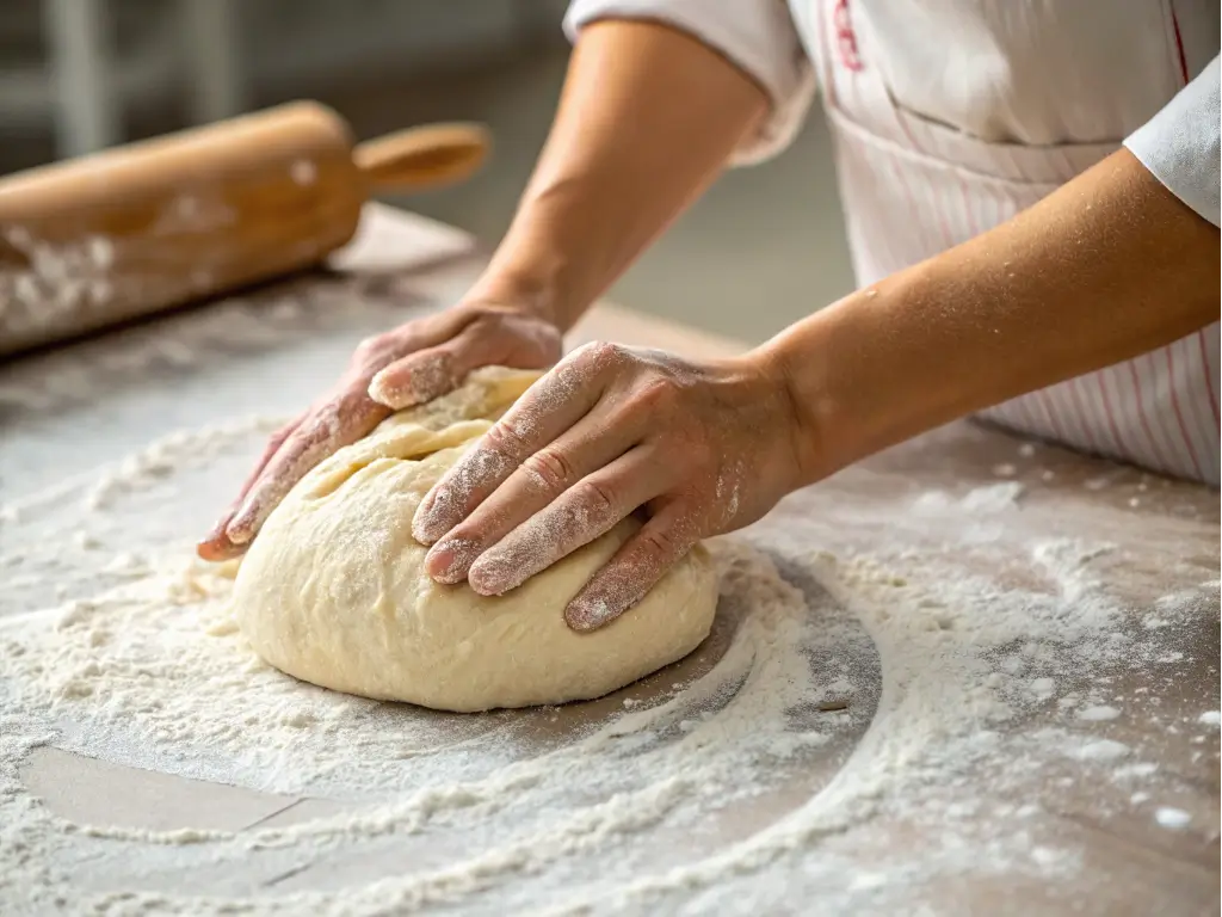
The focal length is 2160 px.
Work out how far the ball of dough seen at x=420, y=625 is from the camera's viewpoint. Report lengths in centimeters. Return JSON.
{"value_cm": 98.5}

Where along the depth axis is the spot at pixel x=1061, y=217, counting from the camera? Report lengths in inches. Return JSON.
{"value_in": 40.2}

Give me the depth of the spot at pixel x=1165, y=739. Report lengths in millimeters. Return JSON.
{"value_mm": 946}

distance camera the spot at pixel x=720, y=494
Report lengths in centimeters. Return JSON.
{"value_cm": 101.2}

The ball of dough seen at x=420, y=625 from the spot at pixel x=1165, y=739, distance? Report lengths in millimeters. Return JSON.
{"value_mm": 335}

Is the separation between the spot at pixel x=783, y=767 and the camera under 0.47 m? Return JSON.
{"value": false}

